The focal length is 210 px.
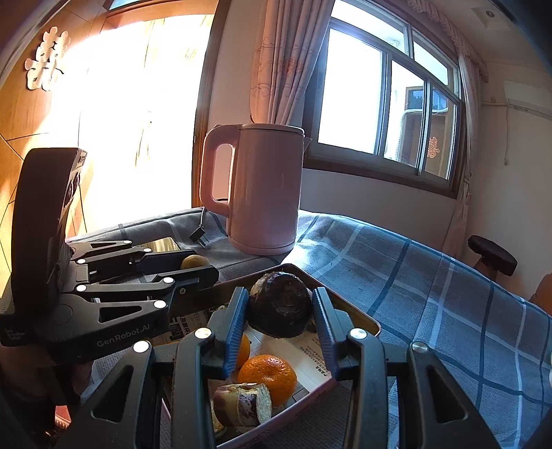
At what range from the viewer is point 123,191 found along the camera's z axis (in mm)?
999

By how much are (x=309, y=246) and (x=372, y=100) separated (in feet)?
4.35

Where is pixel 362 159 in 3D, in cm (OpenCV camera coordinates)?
(54.8, -51.2, 124.7)

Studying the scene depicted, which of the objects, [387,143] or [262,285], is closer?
[262,285]

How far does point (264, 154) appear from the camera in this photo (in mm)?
326

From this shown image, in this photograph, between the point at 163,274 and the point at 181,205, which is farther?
the point at 181,205

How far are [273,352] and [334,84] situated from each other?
138.0 centimetres

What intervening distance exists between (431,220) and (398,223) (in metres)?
0.51

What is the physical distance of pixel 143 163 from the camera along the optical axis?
0.98m

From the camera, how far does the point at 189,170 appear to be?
1.03 meters

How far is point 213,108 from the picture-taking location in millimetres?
859

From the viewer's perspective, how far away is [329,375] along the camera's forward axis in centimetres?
17.3

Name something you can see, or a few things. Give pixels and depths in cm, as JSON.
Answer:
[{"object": "dark brown wrinkled fruit", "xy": [280, 305], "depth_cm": 11.1}]

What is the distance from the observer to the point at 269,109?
0.85 m

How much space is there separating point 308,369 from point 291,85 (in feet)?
3.41

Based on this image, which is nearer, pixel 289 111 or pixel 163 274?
pixel 163 274

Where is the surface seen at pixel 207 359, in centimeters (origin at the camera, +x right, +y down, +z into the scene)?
(-2.7, 4.6, 6.8)

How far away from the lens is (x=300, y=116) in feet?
3.22
